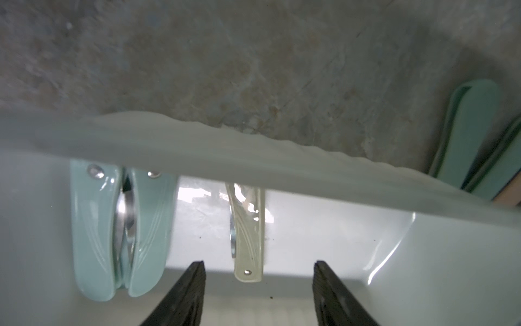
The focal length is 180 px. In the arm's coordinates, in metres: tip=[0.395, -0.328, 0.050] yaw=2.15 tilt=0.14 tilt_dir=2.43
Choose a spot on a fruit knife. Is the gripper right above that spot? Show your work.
Fruit knife: at (250, 234)
Going straight down, the gripper lands at: (250, 223)
Error right in the picture ≈ -0.001 m
Error up in the picture ≈ -0.009 m
Picture right, in the arm's axes = (cos(yaw), sin(yaw)) = (cos(2.15), sin(2.15)) = (-0.547, 0.837)
Picture up, in the arm's axes = (-sin(yaw), cos(yaw)) = (-0.837, -0.547)
Move = error right × picture right + error up × picture up = -0.001 × (-0.547, 0.837) + (-0.009) × (-0.837, -0.547) = (0.008, 0.004) m
Target = tip + move = (0.395, -0.328) + (0.008, 0.004) = (0.403, -0.324) m
Length of the move = √(0.008² + 0.004²) = 0.009 m
Lined up (within 0.02 m)? 0.009 < 0.02, so yes
